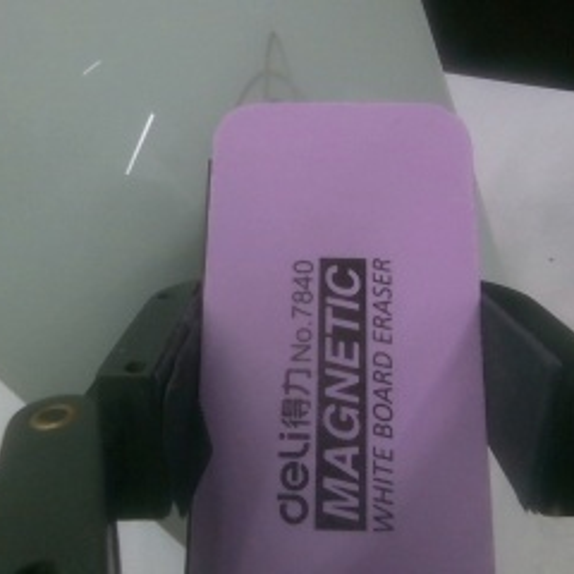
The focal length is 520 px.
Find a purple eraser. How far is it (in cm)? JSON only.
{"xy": [343, 489], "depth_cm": 7.6}
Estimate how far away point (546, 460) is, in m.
0.069
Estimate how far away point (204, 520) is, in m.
0.075
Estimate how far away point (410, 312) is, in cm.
8.1
